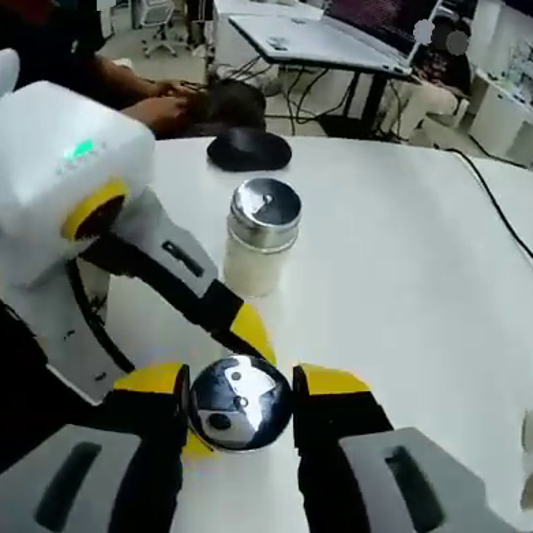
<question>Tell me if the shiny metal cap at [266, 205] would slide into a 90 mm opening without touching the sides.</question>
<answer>yes</answer>
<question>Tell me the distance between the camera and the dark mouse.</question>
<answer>323 mm</answer>
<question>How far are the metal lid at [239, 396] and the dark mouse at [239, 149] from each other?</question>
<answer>277 mm</answer>
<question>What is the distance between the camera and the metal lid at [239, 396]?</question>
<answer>101 mm</answer>
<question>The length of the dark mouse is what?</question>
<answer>101 mm</answer>
